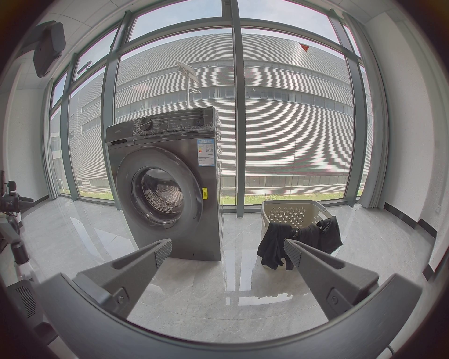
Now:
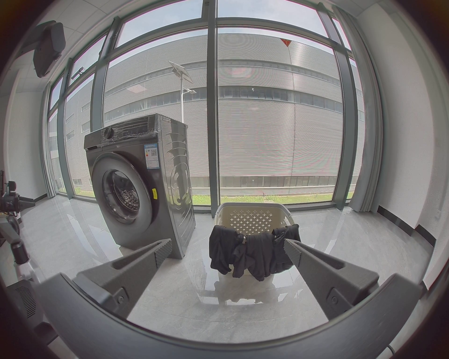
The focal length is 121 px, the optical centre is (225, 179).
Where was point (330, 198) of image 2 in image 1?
[341, 196]
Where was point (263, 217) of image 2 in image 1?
[297, 213]
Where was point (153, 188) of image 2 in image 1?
[204, 188]
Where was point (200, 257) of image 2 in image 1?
[238, 257]
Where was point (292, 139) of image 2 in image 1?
[311, 140]
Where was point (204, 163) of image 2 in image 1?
[229, 163]
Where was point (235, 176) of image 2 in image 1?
[258, 175]
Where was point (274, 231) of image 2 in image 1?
[319, 222]
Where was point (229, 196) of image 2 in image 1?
[251, 195]
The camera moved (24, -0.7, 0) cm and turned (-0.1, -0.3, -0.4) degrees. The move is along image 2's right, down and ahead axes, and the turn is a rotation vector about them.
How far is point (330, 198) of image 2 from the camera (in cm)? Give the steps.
In image 1: (341, 196)
Lens distortion: too large to triangulate
Depth ≈ 120.9 cm
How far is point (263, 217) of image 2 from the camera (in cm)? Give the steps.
In image 1: (297, 213)
Lens distortion: too large to triangulate
Depth ≈ 69.8 cm
